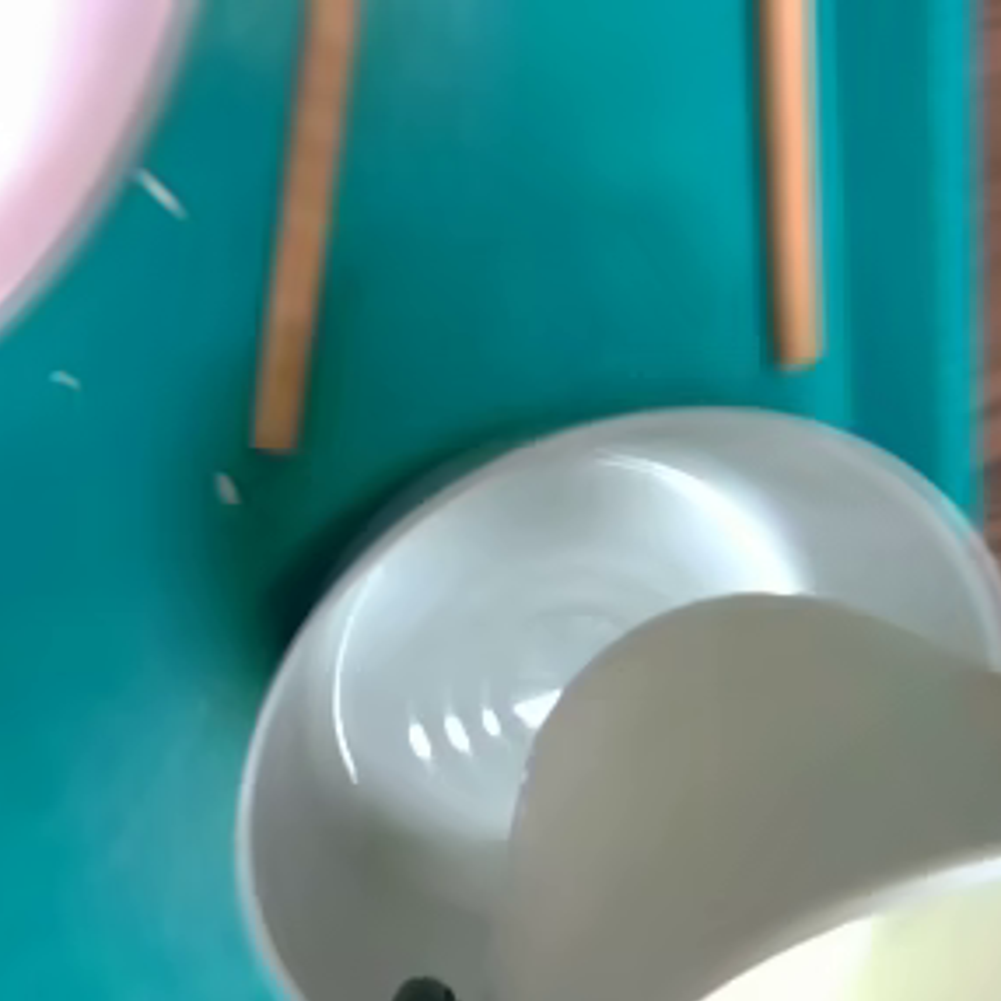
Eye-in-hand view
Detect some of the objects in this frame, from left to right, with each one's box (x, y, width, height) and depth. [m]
wooden chopstick: [252, 0, 108, 452]; 0.163 m
wooden chopstick: [756, 0, 66, 371]; 0.175 m

